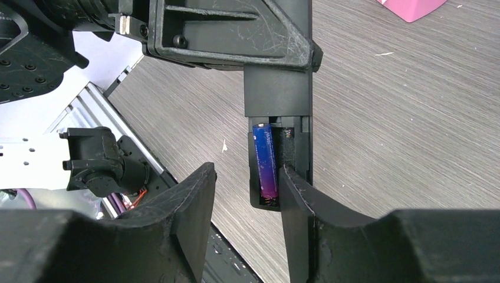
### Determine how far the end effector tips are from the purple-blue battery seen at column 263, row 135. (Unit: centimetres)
2.4 cm

